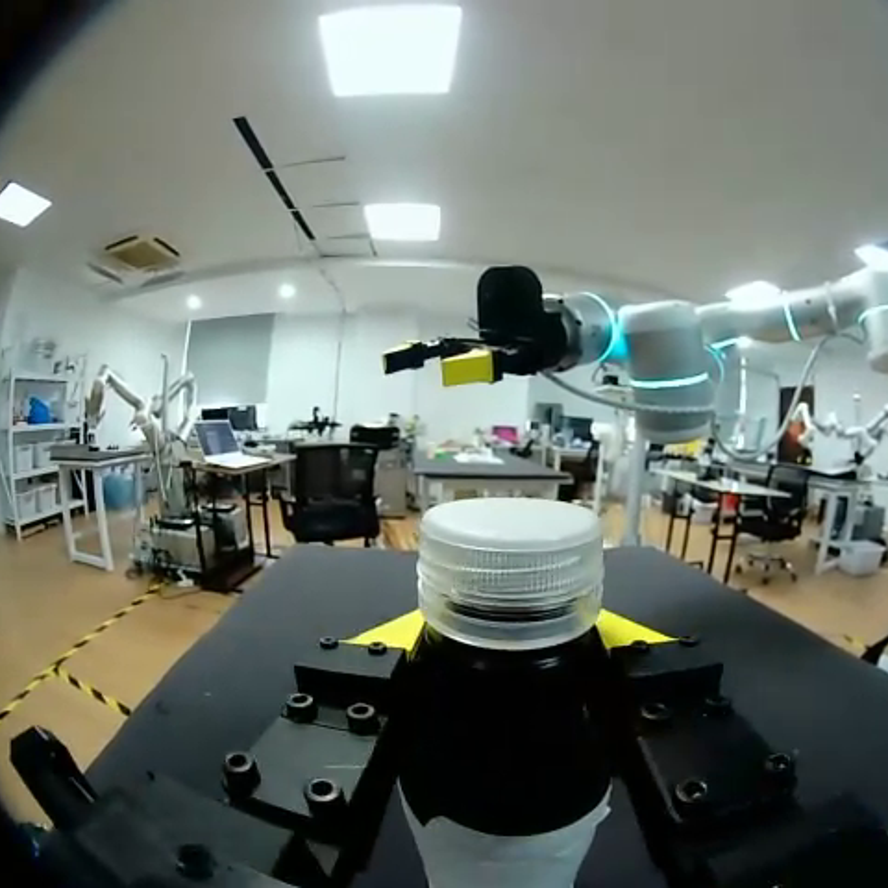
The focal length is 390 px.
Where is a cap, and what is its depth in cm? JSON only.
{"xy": [509, 572], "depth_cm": 8.0}
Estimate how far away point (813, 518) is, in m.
3.938
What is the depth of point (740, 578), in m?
2.532
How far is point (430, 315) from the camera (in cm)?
380.2
